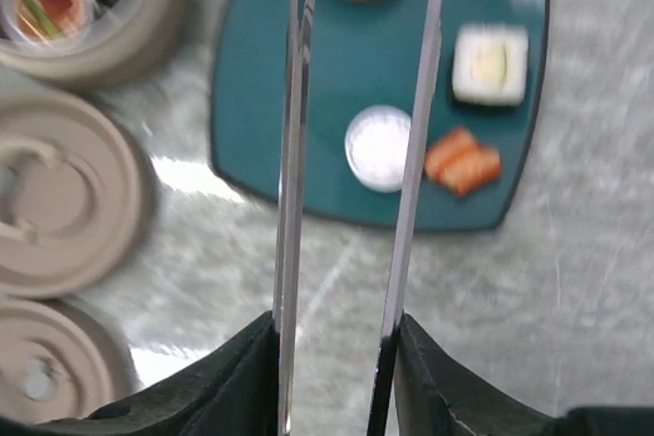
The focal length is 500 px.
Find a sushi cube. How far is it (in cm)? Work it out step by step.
Pixel: (490, 65)
Edge pixels: (487, 105), (492, 27)
Size in pixels = sqrt((492 - 487)^2 + (105 - 27)^2) = 78 px
Physical size: about 4.2 cm
Distance from the camera = focal length * physical size / size in pixels = 500 * 4.2 / 78 = 26.9 cm
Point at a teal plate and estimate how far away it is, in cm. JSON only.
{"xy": [367, 43], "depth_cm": 28.7}
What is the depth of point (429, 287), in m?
0.300
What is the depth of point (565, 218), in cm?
30.6
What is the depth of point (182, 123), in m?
0.293
